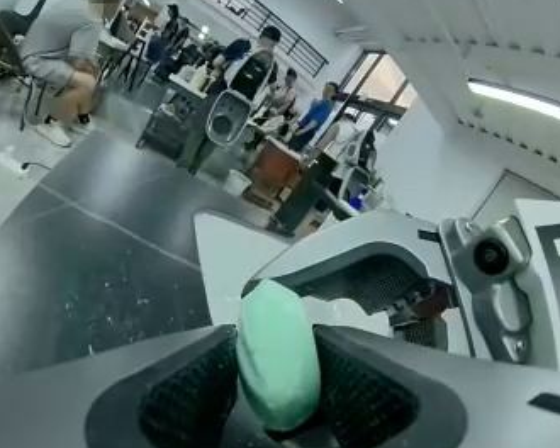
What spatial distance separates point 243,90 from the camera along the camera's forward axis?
1.777 meters

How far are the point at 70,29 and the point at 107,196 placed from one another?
5.683ft

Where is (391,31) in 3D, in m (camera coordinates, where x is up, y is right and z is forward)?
(2.394, 1.428, 2.573)

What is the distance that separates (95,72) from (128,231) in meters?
1.940

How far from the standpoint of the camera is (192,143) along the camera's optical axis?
6.784ft

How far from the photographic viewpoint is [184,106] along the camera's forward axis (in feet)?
7.600

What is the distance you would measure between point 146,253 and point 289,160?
8.935 feet

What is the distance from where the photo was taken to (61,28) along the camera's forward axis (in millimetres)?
988

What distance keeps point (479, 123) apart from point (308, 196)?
4.381 m

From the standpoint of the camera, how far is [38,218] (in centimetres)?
17.2

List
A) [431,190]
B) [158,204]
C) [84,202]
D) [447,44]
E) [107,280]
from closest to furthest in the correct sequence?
[107,280] → [84,202] → [158,204] → [447,44] → [431,190]

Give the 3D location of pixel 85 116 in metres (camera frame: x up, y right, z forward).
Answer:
(0.850, -1.581, 1.661)

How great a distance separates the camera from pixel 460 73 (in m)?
2.503

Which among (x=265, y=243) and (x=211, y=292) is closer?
(x=211, y=292)

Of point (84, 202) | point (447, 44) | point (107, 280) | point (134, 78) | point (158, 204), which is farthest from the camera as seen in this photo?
point (134, 78)

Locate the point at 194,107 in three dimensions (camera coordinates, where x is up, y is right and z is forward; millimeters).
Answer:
(1157, -859, 2326)

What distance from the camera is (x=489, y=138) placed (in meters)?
3.330

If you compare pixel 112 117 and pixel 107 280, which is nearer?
pixel 107 280

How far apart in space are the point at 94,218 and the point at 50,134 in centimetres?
185.0

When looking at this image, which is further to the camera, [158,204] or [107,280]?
[158,204]

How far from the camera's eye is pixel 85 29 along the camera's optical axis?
1060 millimetres

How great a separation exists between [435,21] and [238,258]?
10.567 ft

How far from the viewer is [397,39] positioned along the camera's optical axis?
2.659m
